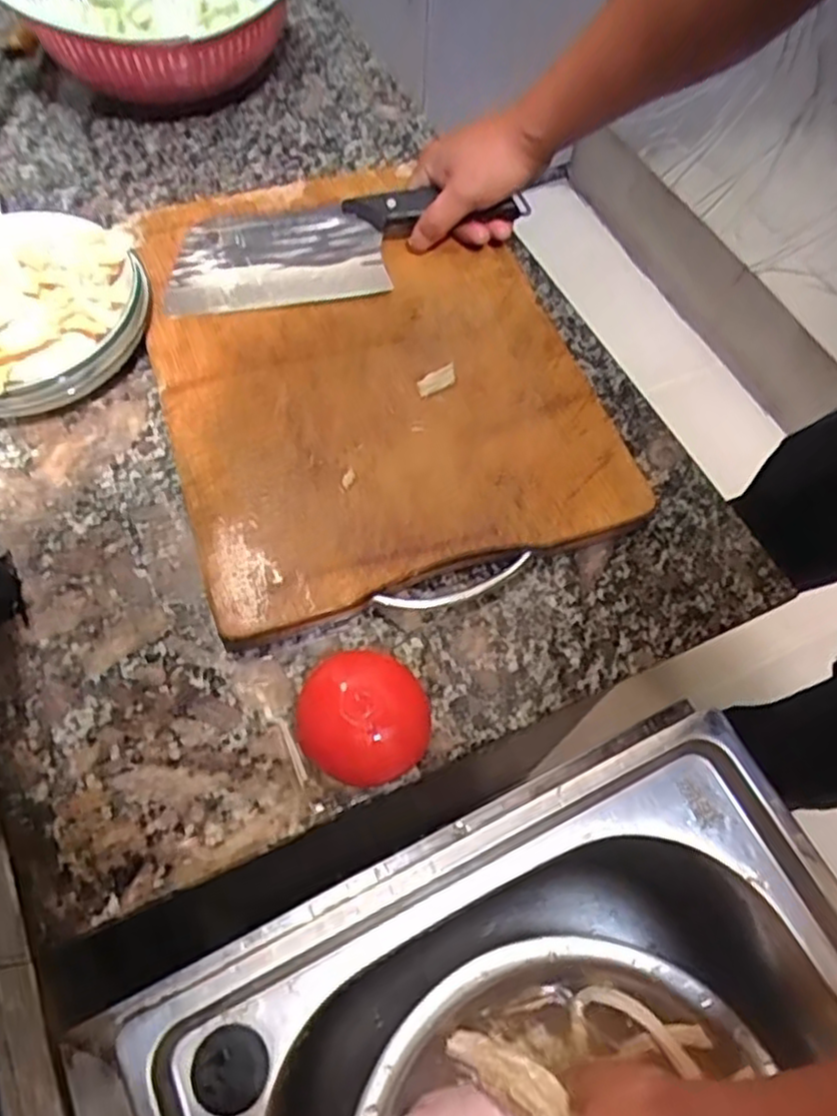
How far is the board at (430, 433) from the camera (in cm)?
53.2
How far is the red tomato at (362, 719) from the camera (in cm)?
40.6
